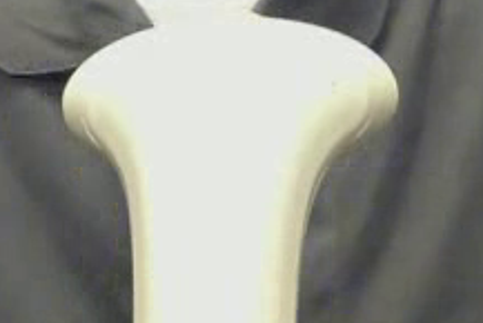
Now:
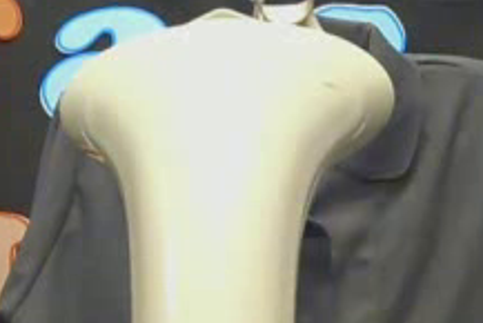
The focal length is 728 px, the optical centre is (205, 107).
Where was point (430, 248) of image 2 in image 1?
[413, 153]
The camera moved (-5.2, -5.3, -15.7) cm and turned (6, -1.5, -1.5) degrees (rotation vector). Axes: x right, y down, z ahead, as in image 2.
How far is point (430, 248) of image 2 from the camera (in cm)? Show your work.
Same point in image 1: (413, 153)
Lens distortion: too large to triangulate
Depth ≈ 52.3 cm
